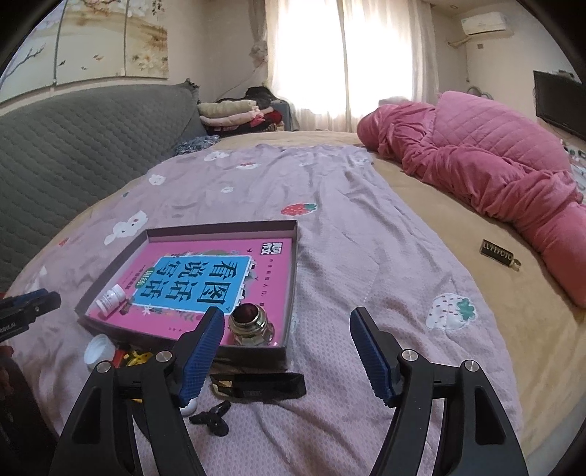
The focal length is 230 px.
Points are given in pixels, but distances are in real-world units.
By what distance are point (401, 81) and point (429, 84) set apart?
390mm

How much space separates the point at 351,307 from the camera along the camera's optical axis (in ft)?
0.81

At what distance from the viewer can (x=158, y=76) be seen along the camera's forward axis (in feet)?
3.85

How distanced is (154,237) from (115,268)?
0.11m

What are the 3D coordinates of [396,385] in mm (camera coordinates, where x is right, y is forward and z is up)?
(36, 61, -46)

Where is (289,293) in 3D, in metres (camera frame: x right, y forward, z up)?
(0.001, 0.253, -0.048)

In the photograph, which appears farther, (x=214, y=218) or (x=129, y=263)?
(x=214, y=218)

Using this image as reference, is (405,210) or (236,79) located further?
(236,79)

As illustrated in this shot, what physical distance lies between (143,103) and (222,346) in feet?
4.79

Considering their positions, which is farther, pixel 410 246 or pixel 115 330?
pixel 410 246

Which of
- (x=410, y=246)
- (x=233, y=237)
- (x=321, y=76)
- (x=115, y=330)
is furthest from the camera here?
(x=321, y=76)

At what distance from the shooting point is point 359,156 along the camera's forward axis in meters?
0.74

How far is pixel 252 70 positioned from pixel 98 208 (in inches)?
99.87

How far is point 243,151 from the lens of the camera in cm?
93.0

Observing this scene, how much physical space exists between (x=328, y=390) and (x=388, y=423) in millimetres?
63

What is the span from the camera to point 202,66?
1.85 meters

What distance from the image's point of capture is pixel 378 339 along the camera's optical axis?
3.24 inches

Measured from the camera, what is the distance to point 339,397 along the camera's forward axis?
0.16 metres

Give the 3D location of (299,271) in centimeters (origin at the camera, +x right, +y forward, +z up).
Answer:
(1.3, 29.8, -2.8)

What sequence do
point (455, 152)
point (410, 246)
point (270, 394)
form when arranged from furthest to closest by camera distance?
point (455, 152) → point (410, 246) → point (270, 394)

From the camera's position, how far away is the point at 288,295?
25.5 cm

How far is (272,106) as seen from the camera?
87.11 inches

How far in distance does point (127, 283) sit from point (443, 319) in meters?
0.45
